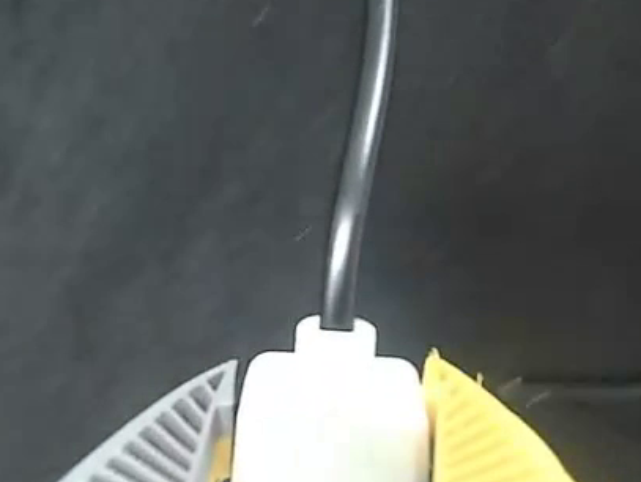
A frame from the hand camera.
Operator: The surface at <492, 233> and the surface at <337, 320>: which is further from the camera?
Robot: The surface at <492, 233>.
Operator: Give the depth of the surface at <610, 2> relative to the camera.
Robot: Roughly 0.174 m.
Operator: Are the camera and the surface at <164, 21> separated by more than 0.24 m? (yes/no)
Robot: No.
